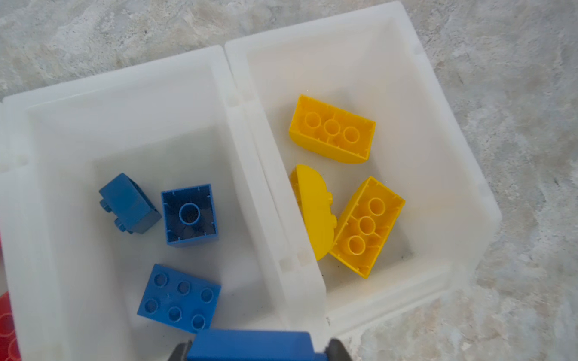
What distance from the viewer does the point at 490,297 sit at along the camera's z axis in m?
0.25

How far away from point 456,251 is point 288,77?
0.16 meters

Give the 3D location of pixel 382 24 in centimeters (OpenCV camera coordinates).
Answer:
(5.9, -9.4, 19.8)

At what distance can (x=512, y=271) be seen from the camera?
10.14 inches

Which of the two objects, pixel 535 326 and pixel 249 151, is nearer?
pixel 249 151

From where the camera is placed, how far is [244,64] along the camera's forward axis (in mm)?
169

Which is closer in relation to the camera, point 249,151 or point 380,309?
point 249,151

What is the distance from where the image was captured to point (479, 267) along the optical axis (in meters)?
0.25

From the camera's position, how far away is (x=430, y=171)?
7.99 inches

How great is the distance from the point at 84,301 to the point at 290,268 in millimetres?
112

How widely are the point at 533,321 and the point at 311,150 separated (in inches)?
8.54

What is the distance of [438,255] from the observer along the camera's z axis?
0.22 meters

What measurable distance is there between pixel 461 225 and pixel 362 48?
12.8cm

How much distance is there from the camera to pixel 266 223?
0.15m

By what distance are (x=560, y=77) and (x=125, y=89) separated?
0.39m

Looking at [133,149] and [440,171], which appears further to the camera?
[133,149]

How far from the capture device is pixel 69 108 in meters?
0.15

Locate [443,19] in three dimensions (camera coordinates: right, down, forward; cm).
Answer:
(14.9, -14.7, 30.8)

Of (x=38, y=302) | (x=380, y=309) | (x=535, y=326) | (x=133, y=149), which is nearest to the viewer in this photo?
(x=38, y=302)

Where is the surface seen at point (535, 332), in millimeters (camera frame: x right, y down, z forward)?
(192, 113, 249)

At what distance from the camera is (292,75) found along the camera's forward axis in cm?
20.9

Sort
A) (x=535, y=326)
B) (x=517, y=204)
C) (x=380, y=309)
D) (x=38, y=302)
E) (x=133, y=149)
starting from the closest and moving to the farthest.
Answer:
(x=38, y=302) < (x=380, y=309) < (x=133, y=149) < (x=535, y=326) < (x=517, y=204)

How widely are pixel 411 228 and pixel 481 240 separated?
57 millimetres
